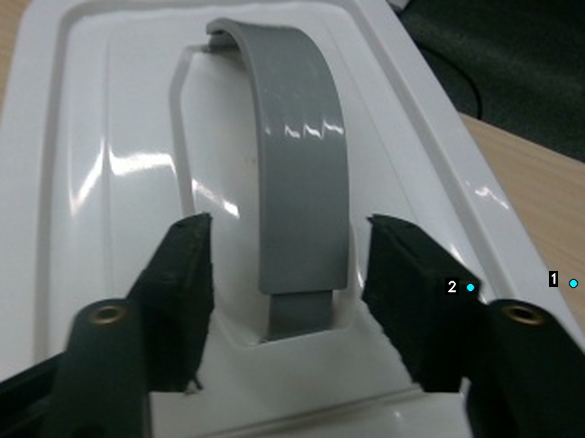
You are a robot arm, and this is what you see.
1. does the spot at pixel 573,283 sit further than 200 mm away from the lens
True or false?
true
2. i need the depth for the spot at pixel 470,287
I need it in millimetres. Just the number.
75
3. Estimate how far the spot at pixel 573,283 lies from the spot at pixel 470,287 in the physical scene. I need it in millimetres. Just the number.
274
